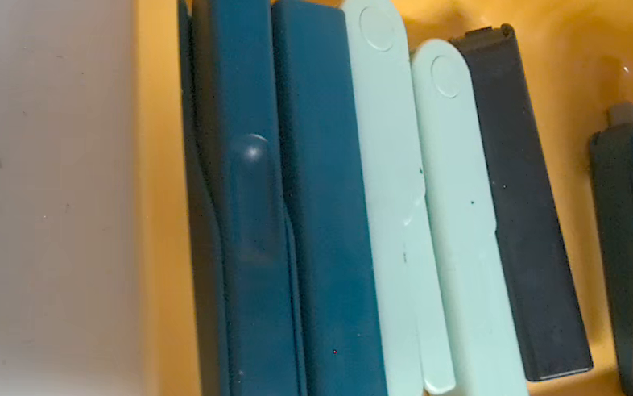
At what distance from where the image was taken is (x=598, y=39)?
0.310 meters

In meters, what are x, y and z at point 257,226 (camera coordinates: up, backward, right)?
(-0.008, -0.153, -0.016)

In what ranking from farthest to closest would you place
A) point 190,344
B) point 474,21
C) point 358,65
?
point 474,21 > point 358,65 > point 190,344

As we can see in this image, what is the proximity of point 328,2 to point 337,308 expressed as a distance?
0.397 feet

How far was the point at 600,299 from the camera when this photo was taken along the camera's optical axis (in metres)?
0.290

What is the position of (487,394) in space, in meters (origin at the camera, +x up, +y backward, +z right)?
(-0.068, -0.195, 0.064)

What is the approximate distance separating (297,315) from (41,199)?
80mm

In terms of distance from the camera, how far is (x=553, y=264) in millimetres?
218

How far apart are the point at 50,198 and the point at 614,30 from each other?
29.9 cm

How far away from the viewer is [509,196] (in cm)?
21.6

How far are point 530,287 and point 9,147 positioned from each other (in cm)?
18.5

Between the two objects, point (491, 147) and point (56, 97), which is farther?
point (491, 147)

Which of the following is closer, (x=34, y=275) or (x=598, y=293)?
(x=34, y=275)

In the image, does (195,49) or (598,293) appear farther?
(598,293)

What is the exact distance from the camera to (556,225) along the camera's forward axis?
0.223 m

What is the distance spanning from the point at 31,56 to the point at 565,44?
0.268 m

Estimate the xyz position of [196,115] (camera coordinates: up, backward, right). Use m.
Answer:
(0.022, -0.159, -0.034)

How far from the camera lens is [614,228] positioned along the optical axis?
280 mm

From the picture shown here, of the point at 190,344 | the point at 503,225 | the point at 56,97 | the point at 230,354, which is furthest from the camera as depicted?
the point at 503,225

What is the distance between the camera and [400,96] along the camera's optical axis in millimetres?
201

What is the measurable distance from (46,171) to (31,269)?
2.7cm

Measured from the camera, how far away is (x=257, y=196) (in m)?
0.154

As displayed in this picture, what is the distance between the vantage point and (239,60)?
6.28 inches
